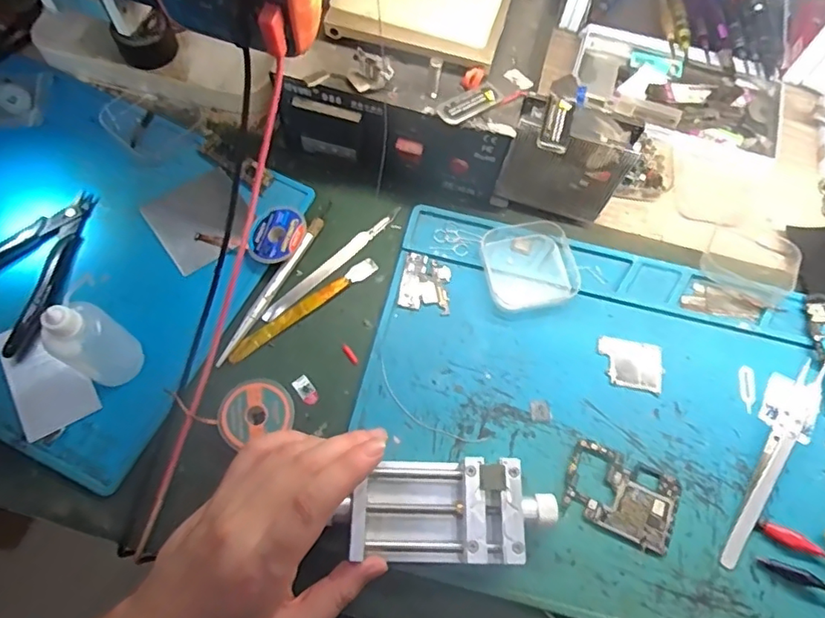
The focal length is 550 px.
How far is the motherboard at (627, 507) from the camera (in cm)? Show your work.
Edge pixels: (565, 472), (673, 521)
Actual span ~ 7.5 cm
Span in the image = sqrt((673 - 565)**2 + (521 - 472)**2) = 119 px
Distance from the camera = focal length * actual span / span in the image = 550 * 7.5 / 119 = 34.7 cm
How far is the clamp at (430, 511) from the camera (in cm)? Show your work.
Edge pixels: (336, 508), (558, 513)
Actual span ~ 12.9 cm
Span in the image = sqrt((558 - 336)**2 + (513 - 508)**2) = 222 px
Distance from the camera = focal length * actual span / span in the image = 550 * 12.9 / 222 = 32.0 cm
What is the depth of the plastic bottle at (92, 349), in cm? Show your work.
Edge pixels: (43, 312), (139, 371)
Actual span ~ 6.7 cm
Span in the image = sqrt((139 - 43)**2 + (371 - 312)**2) = 113 px
Distance from the camera = focal length * actual span / span in the image = 550 * 6.7 / 113 = 32.6 cm
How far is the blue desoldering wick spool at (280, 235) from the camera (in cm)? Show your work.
Edge pixels: (250, 236), (304, 235)
Actual span ~ 4.0 cm
Span in the image = sqrt((304 - 250)**2 + (236 - 235)**2) = 54 px
Distance from the camera = focal length * actual span / span in the image = 550 * 4.0 / 54 = 40.7 cm
